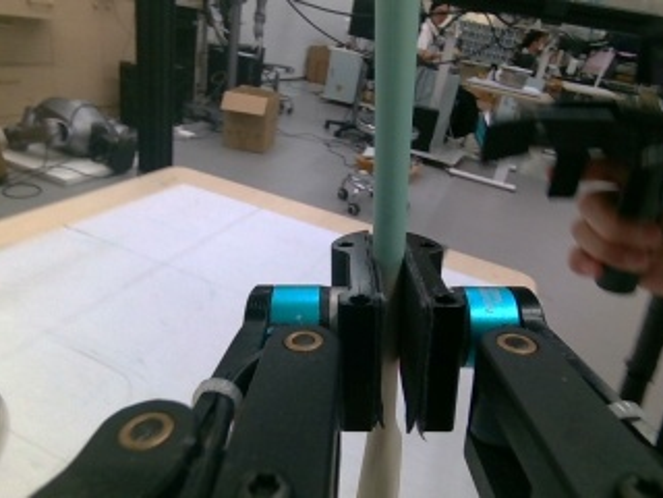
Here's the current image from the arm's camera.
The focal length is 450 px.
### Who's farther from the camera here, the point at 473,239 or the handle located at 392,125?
point at 473,239

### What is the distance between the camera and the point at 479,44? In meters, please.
3.429

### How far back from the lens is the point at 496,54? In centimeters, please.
346.3

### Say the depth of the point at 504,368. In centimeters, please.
6.4

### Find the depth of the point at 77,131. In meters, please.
2.232

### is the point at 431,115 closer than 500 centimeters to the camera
Yep

